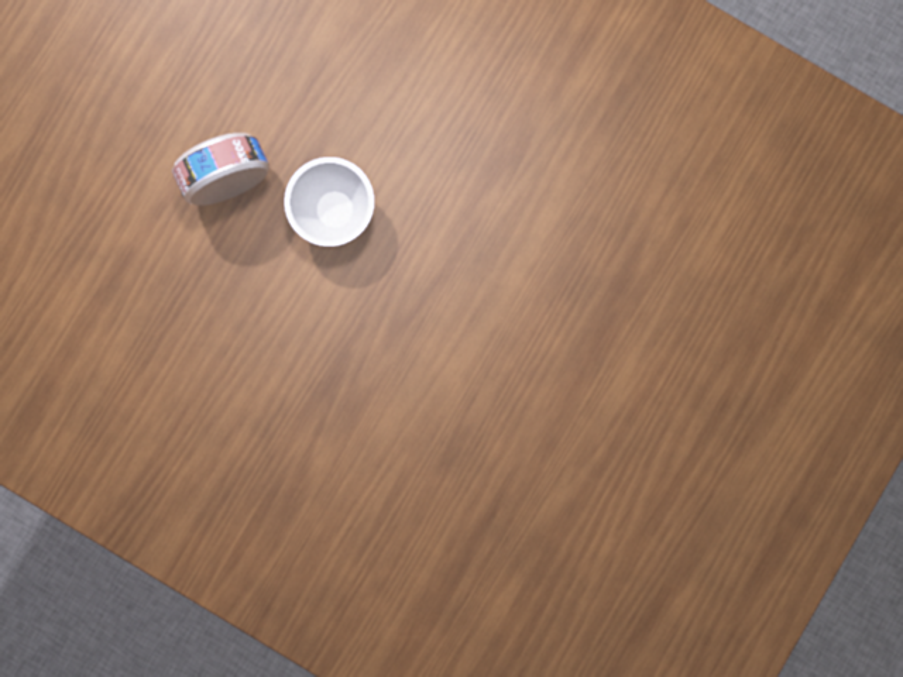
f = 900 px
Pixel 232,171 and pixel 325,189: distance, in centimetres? 10.3
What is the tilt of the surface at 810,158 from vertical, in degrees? 90
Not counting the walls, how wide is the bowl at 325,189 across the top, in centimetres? 7.5
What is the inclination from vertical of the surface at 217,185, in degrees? 1
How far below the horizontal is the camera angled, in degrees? 88
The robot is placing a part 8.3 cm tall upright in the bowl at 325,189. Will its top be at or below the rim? Nope
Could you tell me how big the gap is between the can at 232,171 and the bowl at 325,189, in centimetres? 2.5
